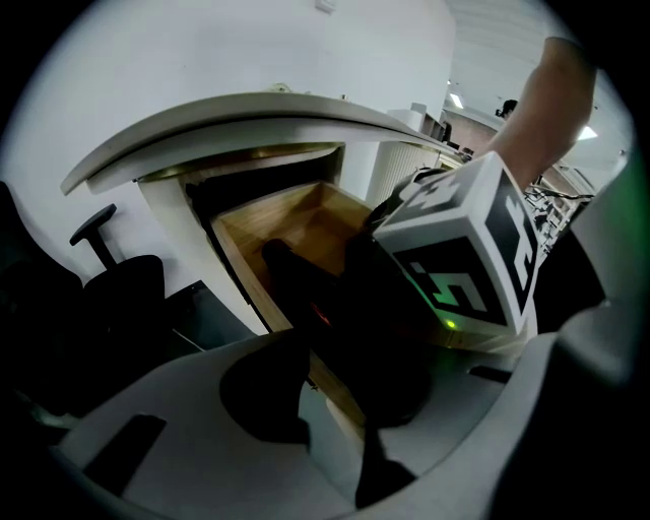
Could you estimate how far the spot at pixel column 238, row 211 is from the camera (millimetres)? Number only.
200

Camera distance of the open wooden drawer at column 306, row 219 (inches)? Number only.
11.2

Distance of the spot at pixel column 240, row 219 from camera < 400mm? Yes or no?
Yes

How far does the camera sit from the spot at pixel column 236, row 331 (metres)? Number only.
0.813

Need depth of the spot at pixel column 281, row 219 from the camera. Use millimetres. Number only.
255

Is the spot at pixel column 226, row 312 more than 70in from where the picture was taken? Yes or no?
No

